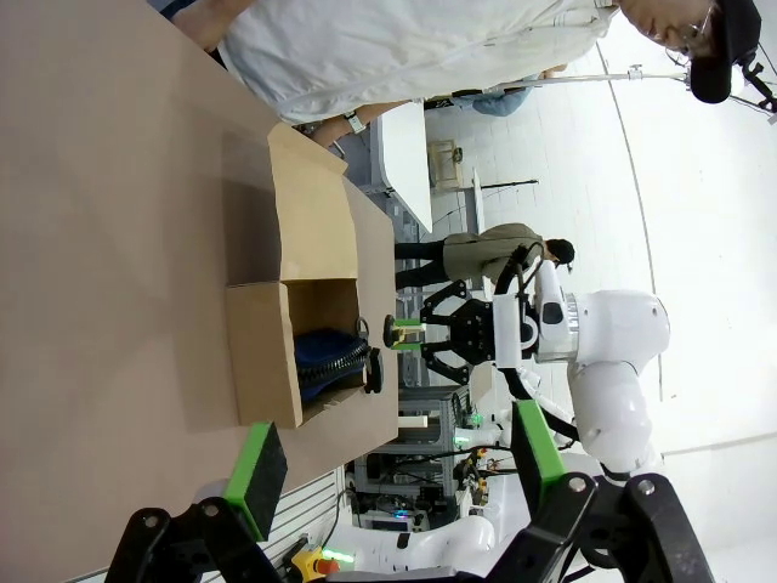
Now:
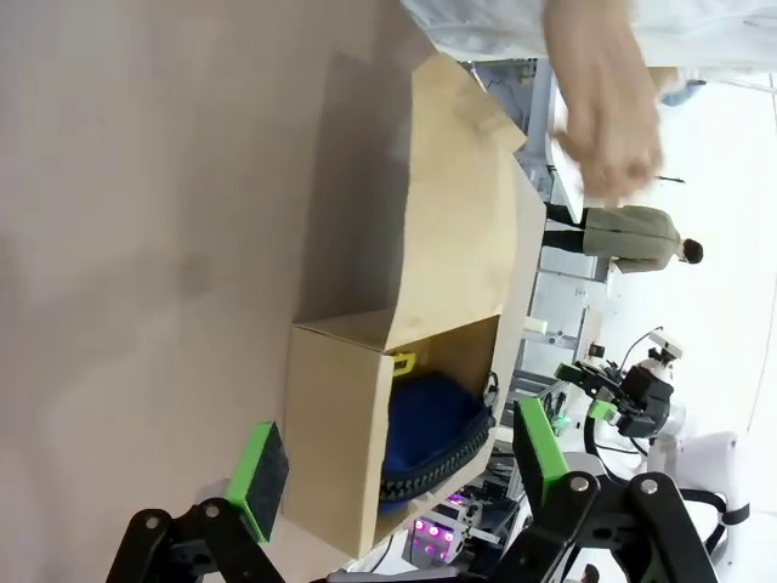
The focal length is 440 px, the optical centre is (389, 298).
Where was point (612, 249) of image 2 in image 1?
[482, 257]
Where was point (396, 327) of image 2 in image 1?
[284, 264]
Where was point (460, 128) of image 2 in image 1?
[300, 161]
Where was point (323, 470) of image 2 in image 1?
[261, 373]
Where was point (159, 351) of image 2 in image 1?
[162, 295]
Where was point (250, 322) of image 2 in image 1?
[204, 284]
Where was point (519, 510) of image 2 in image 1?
[460, 504]
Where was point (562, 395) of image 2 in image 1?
[468, 394]
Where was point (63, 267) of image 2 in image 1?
[117, 245]
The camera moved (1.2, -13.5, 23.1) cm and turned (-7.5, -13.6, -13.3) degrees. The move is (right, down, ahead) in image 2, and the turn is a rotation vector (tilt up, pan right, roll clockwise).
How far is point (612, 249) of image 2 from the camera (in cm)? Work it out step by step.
Same point in image 1: (482, 257)
Lens distortion: too large to triangulate
Estimated depth ≈ 307.4 cm
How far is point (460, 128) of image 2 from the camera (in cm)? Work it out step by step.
Same point in image 1: (300, 161)
Lens distortion: too large to triangulate
Estimated depth ≈ 31.7 cm
